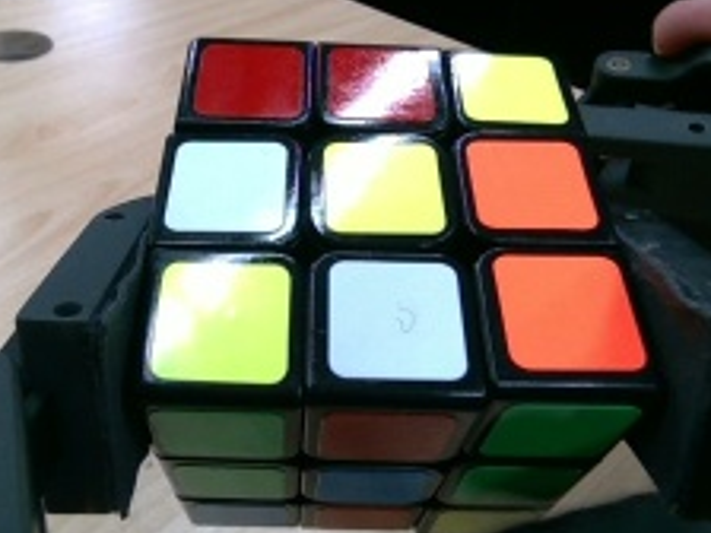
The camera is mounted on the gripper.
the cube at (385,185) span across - 5.4 cm
